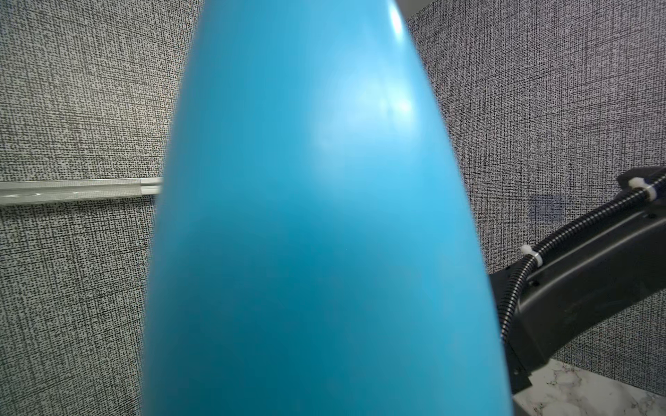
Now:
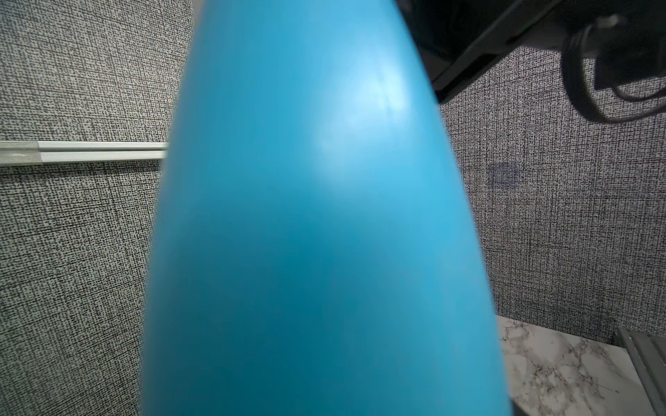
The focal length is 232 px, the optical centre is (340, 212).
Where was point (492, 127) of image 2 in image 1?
[534, 159]
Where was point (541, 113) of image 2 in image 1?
[589, 146]
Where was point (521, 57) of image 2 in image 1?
[565, 91]
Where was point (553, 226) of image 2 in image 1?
hidden
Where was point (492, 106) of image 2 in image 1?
[534, 138]
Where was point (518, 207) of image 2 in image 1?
hidden
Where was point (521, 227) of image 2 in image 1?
hidden
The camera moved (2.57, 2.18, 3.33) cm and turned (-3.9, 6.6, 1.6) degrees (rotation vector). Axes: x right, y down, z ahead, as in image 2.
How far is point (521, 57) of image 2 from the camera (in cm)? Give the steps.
Match in image 1: (565, 91)
Lens distortion: small, but non-square pixels can throw off triangulation
Depth by eye ≈ 53.7 cm
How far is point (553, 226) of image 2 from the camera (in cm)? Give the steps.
Match in image 1: hidden, so can't triangulate
Depth by eye ≈ 56.3 cm
